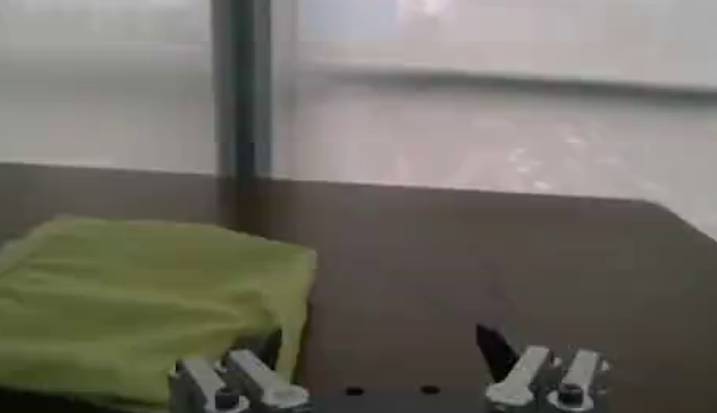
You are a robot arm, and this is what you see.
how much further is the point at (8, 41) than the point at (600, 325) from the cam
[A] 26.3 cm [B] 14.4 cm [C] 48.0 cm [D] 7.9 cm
[C]
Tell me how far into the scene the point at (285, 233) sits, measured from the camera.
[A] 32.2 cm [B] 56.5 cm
[B]
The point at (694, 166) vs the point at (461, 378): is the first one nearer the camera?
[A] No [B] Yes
[A]
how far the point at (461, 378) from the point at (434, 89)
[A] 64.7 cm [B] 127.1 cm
[A]
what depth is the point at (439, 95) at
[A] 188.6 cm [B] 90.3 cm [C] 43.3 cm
[B]
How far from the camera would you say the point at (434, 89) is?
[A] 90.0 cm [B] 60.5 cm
[A]
